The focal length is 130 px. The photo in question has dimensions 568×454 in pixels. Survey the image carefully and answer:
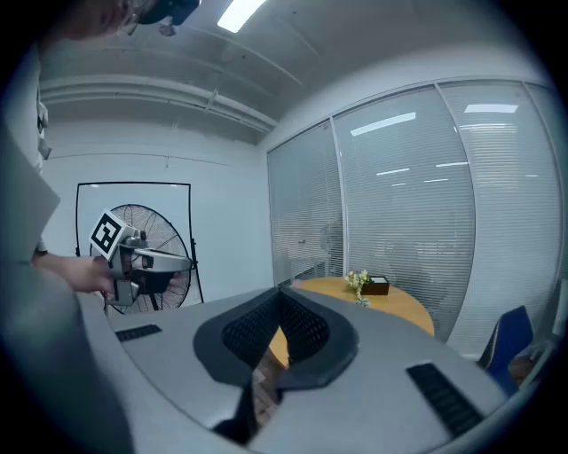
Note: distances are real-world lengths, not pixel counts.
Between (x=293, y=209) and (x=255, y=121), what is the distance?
4.914 feet

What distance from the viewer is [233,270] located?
1.795 metres

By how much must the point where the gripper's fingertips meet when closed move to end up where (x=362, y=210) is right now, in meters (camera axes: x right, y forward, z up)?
(0.722, 1.003, 0.186)

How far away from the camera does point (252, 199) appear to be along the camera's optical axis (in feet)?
6.694

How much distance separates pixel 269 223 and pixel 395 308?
180.7 centimetres

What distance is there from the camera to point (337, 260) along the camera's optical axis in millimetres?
1310

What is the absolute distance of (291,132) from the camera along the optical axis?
1.629 meters

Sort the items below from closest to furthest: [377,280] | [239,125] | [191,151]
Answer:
[377,280]
[191,151]
[239,125]

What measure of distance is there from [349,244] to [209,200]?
5.740 feet

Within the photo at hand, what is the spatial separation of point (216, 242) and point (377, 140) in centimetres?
212.7

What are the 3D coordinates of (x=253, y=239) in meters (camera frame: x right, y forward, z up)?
(-0.460, 2.003, -0.224)

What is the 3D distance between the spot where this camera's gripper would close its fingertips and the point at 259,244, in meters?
1.952

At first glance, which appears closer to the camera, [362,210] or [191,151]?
[362,210]

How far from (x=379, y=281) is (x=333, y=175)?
3.486ft

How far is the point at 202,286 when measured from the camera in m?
1.508

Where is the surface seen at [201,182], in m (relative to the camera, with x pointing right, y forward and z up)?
(-1.078, 1.568, 0.568)

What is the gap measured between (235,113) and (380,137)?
72.04 inches

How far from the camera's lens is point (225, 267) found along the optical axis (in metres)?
1.728

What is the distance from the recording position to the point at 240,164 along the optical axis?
1926 millimetres

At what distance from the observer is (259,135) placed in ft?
6.897

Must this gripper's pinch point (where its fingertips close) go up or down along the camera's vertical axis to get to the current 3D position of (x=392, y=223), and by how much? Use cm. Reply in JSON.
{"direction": "up", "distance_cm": 7.1}

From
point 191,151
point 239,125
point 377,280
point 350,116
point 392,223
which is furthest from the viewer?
point 239,125

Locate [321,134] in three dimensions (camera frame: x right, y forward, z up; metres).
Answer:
(0.435, 1.331, 1.040)

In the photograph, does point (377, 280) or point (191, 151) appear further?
point (191, 151)

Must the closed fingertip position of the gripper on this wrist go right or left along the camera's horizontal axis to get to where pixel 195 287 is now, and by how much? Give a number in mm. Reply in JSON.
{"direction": "left", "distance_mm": 1034}

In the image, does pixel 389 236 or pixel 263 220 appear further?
pixel 263 220

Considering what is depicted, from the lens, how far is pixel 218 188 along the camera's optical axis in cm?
171.6
